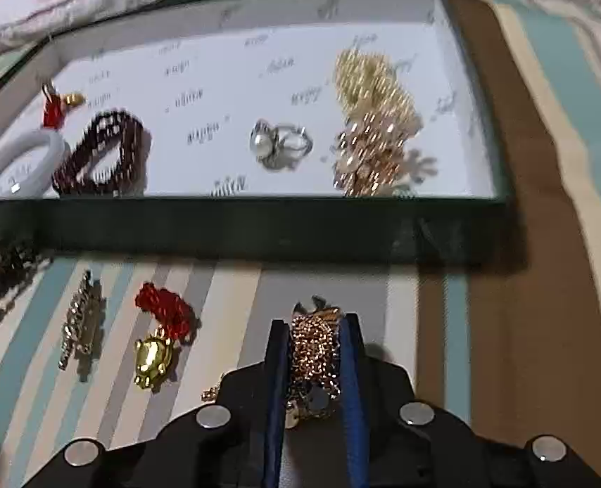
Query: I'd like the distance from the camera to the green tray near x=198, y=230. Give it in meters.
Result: 0.15
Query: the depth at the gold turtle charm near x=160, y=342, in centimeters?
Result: 14
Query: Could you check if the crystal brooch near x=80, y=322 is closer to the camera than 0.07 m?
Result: No.
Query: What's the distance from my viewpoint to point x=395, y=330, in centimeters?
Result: 14
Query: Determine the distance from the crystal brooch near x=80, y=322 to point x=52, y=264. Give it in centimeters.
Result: 5
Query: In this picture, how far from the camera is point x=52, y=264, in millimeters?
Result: 177
